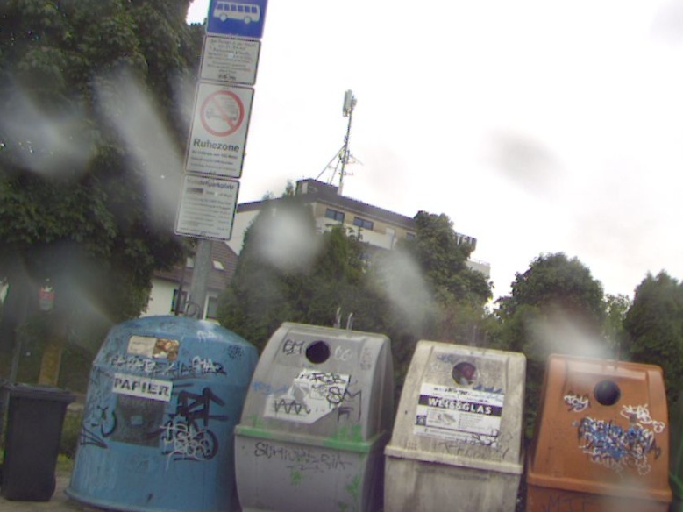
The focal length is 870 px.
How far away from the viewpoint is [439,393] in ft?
21.0

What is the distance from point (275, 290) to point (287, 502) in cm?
273

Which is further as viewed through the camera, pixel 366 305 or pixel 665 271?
pixel 366 305

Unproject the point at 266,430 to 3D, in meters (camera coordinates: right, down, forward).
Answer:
(-0.54, 1.24, 6.37)

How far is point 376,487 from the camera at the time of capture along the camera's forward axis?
22.5ft

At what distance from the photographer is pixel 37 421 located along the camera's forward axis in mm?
7126

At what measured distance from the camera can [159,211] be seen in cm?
1120

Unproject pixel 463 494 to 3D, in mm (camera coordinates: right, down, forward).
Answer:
(897, 1679, 6154)

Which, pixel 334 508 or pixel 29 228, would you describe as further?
pixel 29 228

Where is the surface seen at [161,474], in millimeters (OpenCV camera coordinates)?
(-1387, 1643, 6765)

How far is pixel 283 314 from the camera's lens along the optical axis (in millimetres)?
8660

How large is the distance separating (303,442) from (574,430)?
6.50 feet

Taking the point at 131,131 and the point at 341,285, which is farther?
the point at 131,131

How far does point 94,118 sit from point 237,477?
4.60m

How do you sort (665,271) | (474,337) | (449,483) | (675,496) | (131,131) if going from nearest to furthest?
(675,496) → (449,483) → (665,271) → (474,337) → (131,131)

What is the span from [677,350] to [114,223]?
6.60m

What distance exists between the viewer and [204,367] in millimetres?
6980

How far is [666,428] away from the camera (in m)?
5.90

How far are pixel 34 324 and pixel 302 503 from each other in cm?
612

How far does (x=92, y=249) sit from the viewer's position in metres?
10.4

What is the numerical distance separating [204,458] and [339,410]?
1269mm

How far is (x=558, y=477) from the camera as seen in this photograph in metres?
5.95

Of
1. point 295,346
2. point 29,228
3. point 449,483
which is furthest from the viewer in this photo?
point 29,228
